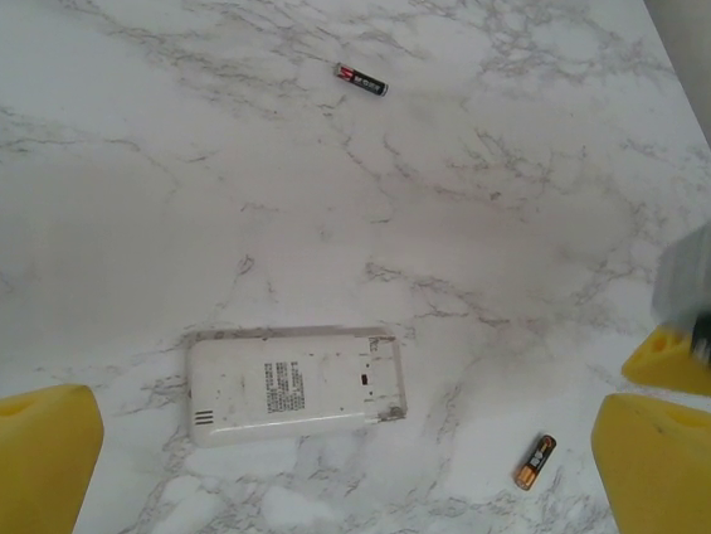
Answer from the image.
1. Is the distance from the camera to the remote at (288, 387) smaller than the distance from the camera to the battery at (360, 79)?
yep
